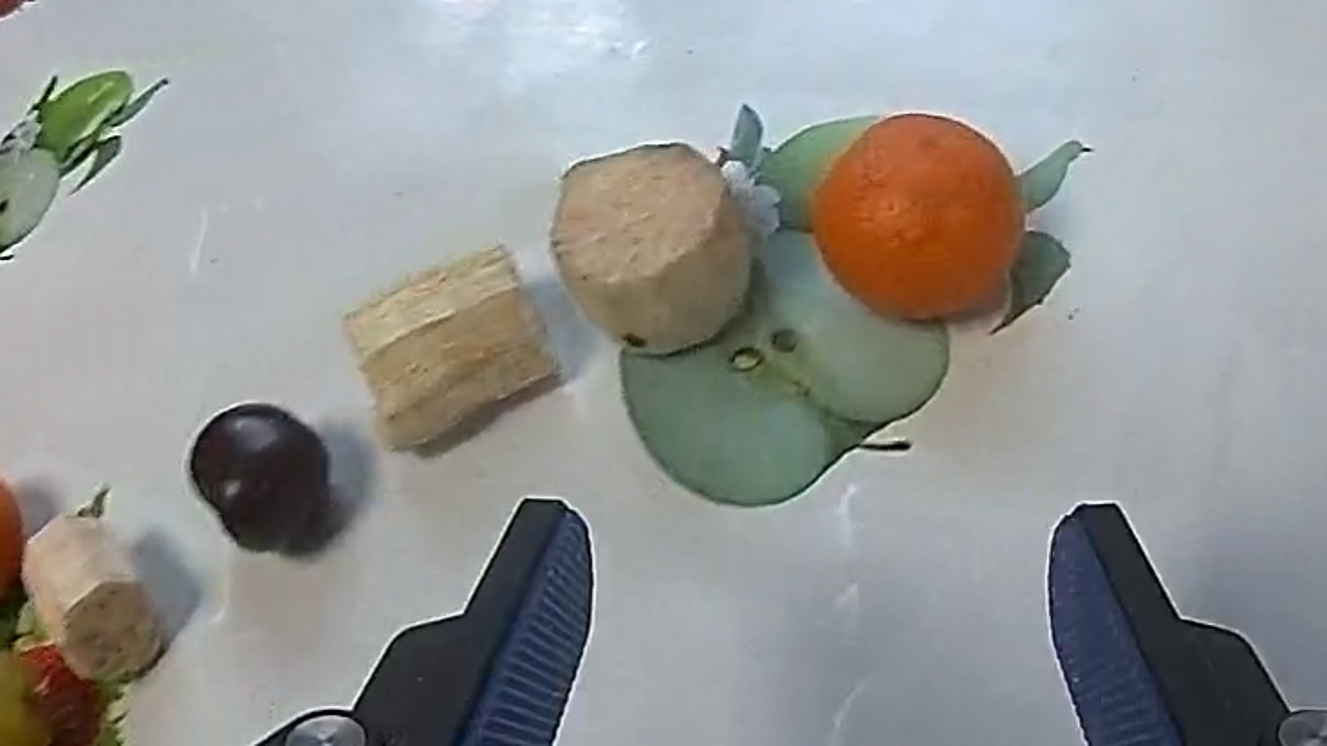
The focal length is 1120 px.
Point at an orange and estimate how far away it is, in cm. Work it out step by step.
Pixel: (921, 215)
Edge pixels: (809, 216), (1024, 216)
Size in pixels = 1024 - 809 = 215 px
Actual size ≈ 3.7 cm
Depth = focal length × actual size / size in pixels = 1120 × 3.7 / 215 = 19.3 cm
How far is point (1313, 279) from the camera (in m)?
0.19
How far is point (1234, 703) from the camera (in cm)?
8.1
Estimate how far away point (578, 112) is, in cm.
25.2
